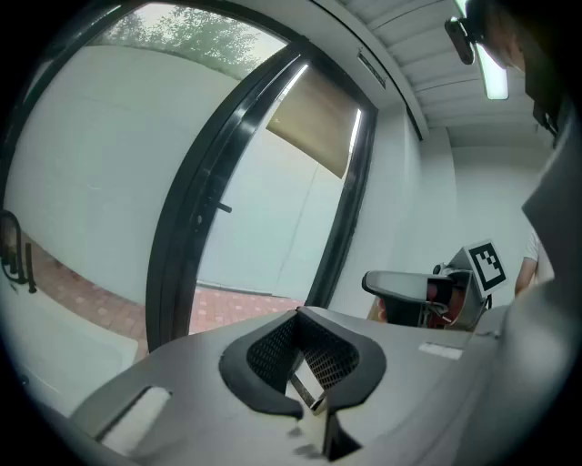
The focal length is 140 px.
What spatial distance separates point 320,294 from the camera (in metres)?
0.867

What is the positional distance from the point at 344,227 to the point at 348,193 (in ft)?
0.834

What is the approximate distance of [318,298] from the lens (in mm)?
868

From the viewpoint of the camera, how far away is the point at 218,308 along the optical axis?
150.1 cm

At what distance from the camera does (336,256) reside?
0.877 meters

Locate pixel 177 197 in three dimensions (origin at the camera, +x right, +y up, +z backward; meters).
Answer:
(-0.428, 0.136, -0.410)

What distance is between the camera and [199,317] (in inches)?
47.79

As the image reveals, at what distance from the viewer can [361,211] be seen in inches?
35.07

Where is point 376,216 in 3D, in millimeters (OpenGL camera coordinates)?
(547, 116, -818)

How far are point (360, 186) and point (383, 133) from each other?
0.584 meters

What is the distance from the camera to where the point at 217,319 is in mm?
1301

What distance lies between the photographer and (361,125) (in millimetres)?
924

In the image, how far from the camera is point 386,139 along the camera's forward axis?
2.829 feet

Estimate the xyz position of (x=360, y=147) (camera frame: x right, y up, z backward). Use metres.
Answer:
(0.531, 0.682, -0.923)

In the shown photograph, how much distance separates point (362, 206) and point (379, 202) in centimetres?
12.1

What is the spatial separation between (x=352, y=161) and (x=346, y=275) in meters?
0.827
